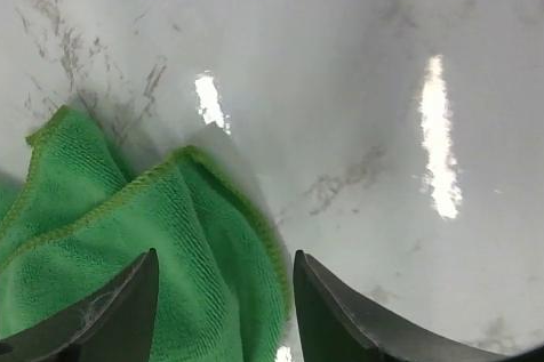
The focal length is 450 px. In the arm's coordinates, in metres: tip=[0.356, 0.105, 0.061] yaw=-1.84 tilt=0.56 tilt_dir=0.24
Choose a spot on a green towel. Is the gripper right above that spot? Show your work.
Green towel: at (55, 238)
Spot straight below the gripper: (255, 213)
Offset right in the image ~ -0.079 m
Offset up in the image ~ -0.008 m
Image right, in the arm's axes = (cos(yaw), sin(yaw)) = (cos(-1.84), sin(-1.84)) = (-0.266, -0.964)
Image up, in the arm's axes = (-sin(yaw), cos(yaw)) = (0.964, -0.266)
Move = offset right * image right + offset up * image up = -0.079 * (-0.266, -0.964) + (-0.008) * (0.964, -0.266) = (0.013, 0.078) m
Goal = tip + move = (0.356, 0.105) + (0.013, 0.078) = (0.369, 0.183) m
Distance to move = sqrt(0.013**2 + 0.078**2) = 0.079 m
Lined up (within 0.02 m)? 0.079 >= 0.02, so no
